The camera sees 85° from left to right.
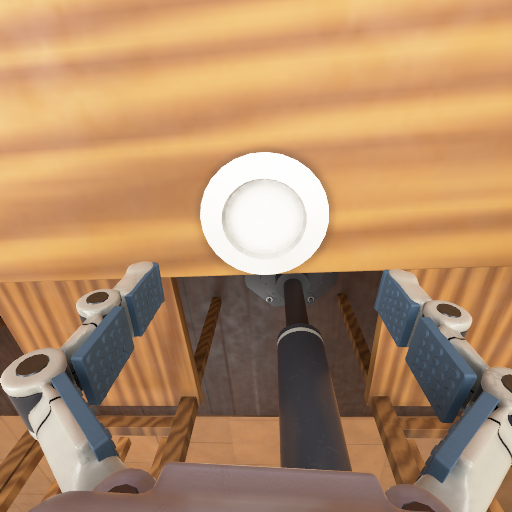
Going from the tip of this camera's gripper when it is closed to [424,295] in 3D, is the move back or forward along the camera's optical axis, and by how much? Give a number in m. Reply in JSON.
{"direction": "back", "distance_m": 0.026}

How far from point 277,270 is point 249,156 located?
0.098 metres

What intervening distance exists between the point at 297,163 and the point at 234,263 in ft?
0.321

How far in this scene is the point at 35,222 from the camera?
242 millimetres

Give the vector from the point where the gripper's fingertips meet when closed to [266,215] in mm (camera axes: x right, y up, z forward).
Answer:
(2, 47, 88)

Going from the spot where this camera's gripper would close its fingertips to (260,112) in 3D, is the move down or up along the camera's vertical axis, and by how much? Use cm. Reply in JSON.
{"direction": "up", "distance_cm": 11.4}

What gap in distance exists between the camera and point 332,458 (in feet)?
1.410

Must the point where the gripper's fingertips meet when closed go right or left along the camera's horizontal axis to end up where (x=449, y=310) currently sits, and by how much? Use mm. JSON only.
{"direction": "right", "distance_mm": 64}

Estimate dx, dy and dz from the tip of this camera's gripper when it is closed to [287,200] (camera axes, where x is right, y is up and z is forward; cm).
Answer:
(1.8, 5.8, 8.2)

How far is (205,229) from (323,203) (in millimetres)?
97

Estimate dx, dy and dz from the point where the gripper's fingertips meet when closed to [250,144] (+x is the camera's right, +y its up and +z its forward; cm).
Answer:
(-1.0, 9.5, 6.6)

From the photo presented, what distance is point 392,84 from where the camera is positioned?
0.604ft

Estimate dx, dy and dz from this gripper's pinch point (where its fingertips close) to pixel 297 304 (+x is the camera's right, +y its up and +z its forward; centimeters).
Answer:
(11.3, -12.6, 67.0)

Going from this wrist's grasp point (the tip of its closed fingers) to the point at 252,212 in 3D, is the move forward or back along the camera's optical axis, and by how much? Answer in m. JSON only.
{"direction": "forward", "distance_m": 0.087}

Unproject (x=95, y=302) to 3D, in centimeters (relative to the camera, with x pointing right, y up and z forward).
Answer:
(-6.0, -1.7, 10.4)

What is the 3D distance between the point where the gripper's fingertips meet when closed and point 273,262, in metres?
0.103

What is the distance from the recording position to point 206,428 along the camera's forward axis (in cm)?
160.5

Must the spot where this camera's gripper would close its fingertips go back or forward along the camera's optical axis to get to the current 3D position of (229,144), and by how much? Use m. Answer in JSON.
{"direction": "forward", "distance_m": 0.066}

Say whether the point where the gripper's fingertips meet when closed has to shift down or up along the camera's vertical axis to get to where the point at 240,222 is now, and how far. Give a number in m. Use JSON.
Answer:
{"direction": "up", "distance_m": 0.042}

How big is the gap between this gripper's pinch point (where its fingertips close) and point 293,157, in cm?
11.3
